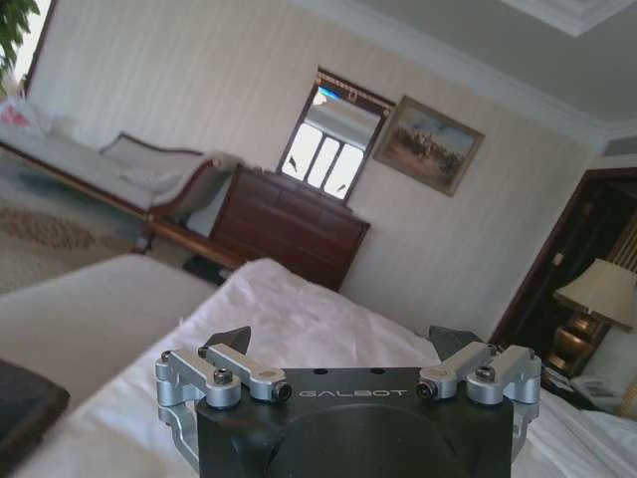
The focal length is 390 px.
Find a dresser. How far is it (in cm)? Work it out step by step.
Pixel: (271, 216)
Edge pixels: (225, 200), (353, 257)
Size in the image = √((353 - 225)² + (257 - 200)²) = 140 px
Real size ≈ 112.3 cm
Depth = focal length × real size / size in the image = 390 × 112.3 / 140 = 312.8 cm
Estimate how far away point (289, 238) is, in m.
3.153
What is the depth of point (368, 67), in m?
3.378
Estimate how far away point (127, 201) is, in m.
2.898
